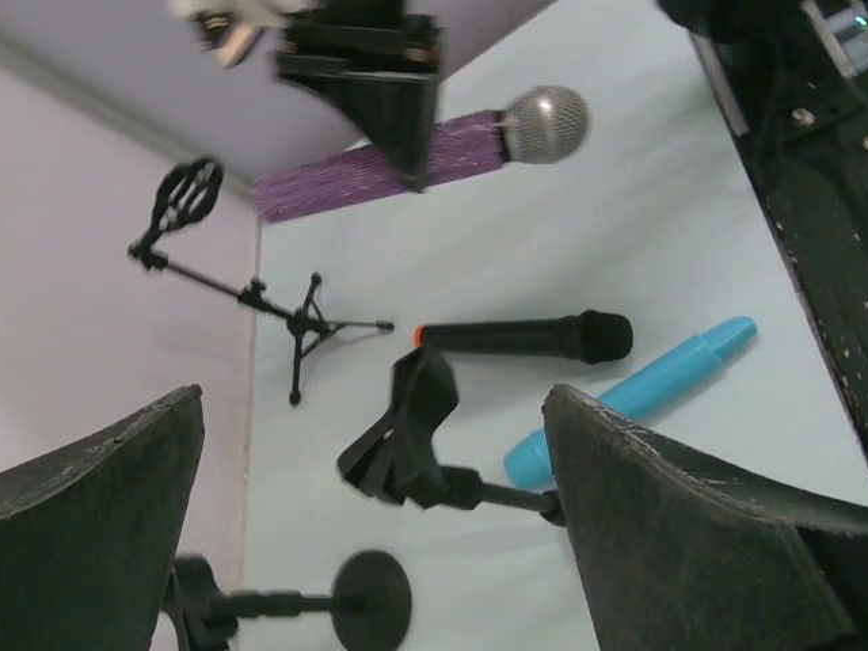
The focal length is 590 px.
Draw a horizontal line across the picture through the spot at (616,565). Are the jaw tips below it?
no
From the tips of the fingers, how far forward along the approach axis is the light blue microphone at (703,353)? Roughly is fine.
approximately 0.20 meters
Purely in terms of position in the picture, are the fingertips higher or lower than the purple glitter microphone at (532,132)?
lower
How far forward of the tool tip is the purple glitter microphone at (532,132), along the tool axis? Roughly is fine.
approximately 0.25 meters
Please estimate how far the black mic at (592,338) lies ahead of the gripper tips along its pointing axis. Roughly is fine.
approximately 0.24 meters
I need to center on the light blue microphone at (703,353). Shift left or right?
right
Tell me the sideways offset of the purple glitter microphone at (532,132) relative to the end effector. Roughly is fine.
right 0.10 meters
